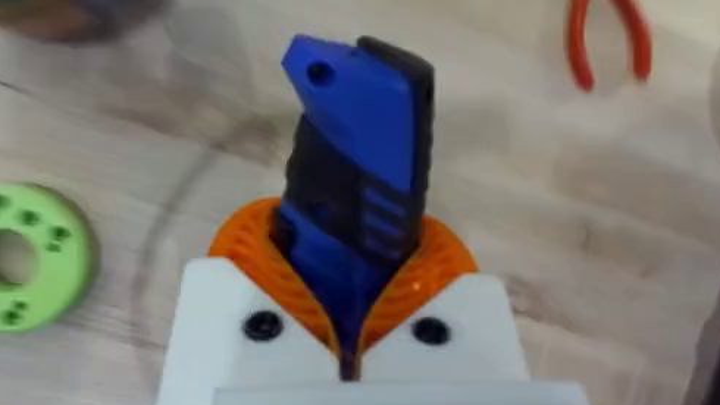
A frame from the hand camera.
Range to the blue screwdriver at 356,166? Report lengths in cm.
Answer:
It's about 15.9 centimetres away.
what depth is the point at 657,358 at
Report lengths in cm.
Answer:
The depth is 42.6 centimetres.
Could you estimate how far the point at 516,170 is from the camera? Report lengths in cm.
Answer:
Looks like 38.9 centimetres.
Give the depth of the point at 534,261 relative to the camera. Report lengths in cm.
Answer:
39.9 centimetres.
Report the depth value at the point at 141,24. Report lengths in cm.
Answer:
Estimated at 32.8 centimetres.
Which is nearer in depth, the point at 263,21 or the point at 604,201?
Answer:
The point at 263,21 is nearer.
